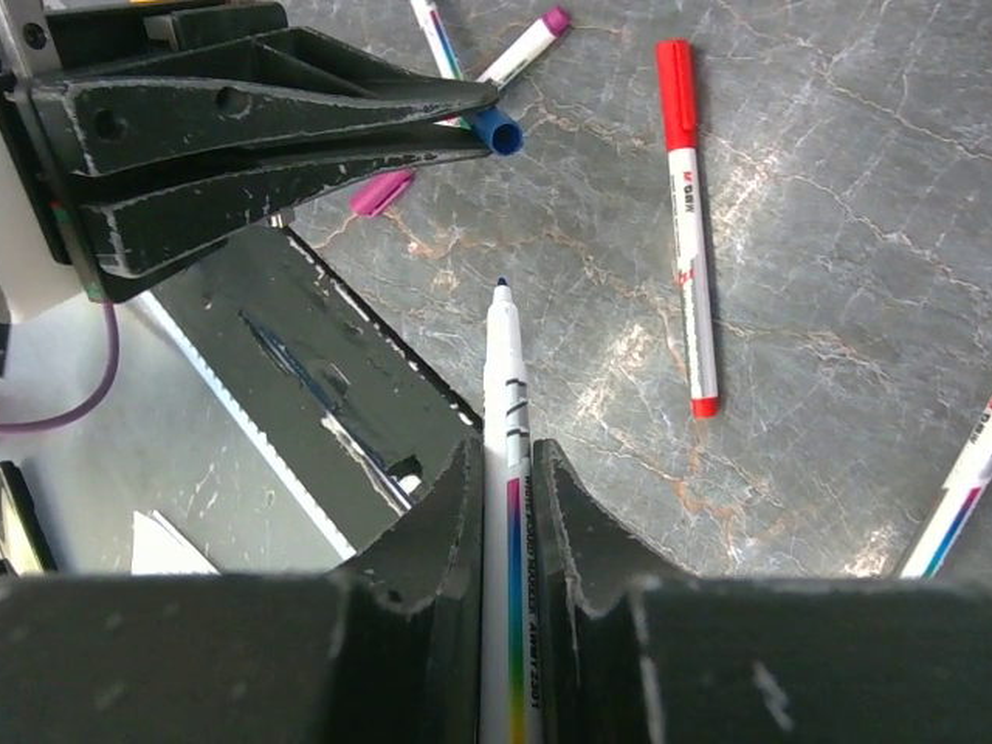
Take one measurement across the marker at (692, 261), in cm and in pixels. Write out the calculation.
True size: about 13.8 cm
Endpoints: (672, 40), (706, 415)
Apparent size = sqrt((706 - 672)^2 + (415 - 40)^2) = 377 px
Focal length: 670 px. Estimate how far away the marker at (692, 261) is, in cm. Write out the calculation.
Distance from the camera = focal length * true size / apparent size = 670 * 13.8 / 377 = 24.5 cm
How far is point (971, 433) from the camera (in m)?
0.210
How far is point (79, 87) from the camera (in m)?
0.157
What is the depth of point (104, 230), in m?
0.174
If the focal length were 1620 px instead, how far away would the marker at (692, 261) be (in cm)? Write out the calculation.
Distance from the camera = focal length * true size / apparent size = 1620 * 13.8 / 377 = 59.3 cm
